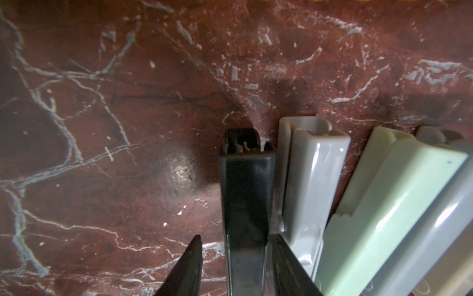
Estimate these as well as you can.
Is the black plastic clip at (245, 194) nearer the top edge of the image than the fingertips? Yes.
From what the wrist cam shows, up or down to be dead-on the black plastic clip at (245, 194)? Direction: up.
